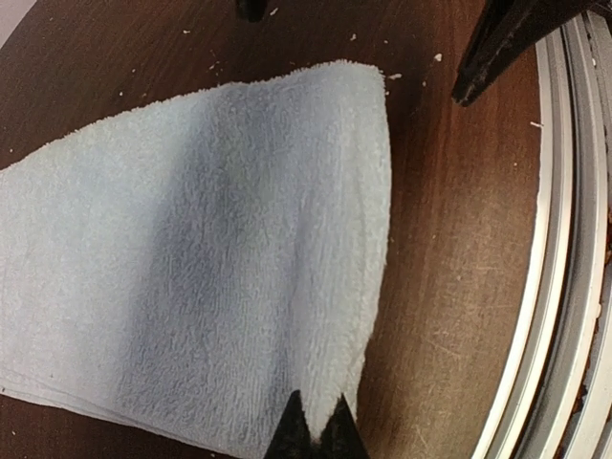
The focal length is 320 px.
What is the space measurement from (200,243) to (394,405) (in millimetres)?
114

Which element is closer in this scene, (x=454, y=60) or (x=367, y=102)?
(x=367, y=102)

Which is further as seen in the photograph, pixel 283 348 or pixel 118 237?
pixel 118 237

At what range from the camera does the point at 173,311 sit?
0.453 feet

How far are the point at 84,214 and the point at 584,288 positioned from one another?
10.86 inches

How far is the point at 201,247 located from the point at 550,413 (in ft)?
0.622

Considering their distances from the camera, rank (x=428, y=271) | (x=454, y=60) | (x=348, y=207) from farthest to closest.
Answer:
(x=454, y=60) → (x=428, y=271) → (x=348, y=207)

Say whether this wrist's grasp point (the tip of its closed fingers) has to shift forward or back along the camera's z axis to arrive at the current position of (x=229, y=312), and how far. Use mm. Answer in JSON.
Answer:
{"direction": "forward", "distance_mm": 37}

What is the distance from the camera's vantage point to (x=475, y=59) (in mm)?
92

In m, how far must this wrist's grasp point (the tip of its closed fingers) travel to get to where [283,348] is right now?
0.027

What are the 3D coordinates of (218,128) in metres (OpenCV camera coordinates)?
(-0.047, -0.055, 0.149)

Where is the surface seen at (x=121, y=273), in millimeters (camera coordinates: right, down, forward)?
(-100, 18, 147)

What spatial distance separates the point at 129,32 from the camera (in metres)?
0.207

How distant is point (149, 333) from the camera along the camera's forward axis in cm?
13.8

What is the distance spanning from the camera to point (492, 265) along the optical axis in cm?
13.2

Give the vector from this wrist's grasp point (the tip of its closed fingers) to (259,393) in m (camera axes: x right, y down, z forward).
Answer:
(-0.023, 0.008, 0.024)

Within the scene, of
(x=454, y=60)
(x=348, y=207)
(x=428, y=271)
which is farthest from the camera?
(x=454, y=60)

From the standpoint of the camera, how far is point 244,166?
14.0cm

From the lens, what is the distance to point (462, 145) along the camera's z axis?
147mm

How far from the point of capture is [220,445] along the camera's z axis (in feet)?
0.407

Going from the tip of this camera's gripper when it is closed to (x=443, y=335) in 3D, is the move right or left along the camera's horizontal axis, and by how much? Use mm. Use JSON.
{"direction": "right", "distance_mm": 56}

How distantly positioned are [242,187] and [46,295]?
0.463 feet

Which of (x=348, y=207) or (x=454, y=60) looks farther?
(x=454, y=60)

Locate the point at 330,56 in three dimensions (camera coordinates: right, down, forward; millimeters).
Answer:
(10, -107, 169)

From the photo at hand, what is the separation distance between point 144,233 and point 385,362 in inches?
5.17

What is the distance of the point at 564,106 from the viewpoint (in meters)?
0.145

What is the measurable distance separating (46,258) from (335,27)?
0.760 feet
